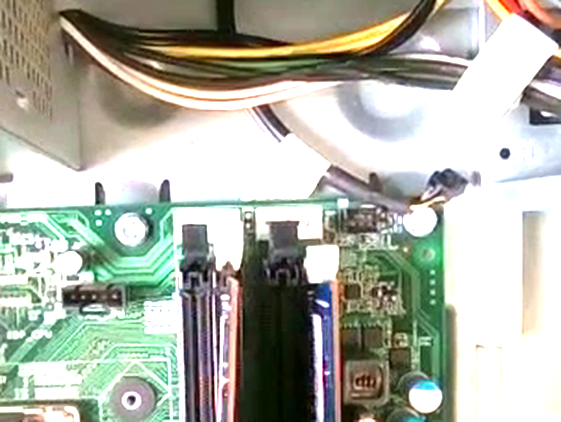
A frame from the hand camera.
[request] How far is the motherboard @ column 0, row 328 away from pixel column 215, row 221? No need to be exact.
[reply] 6 centimetres
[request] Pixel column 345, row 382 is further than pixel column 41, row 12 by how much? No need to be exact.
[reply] 4 centimetres
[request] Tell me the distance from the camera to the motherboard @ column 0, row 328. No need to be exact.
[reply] 18 centimetres
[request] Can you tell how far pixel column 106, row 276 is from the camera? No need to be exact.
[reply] 18 centimetres
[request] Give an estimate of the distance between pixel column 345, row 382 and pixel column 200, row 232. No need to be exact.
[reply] 5 centimetres
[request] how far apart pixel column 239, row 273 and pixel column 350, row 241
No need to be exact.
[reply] 4 centimetres
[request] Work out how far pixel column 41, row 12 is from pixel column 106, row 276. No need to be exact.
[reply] 7 centimetres
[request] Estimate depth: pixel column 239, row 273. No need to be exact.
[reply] 17 centimetres
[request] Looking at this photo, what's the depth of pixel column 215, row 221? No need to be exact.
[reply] 17 centimetres
